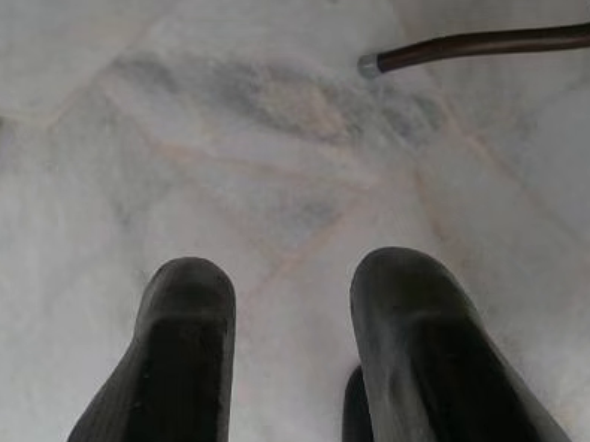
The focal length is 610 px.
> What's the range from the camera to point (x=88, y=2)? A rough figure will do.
28 inches
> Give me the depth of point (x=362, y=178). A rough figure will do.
27 inches
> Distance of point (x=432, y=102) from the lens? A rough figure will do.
27 inches
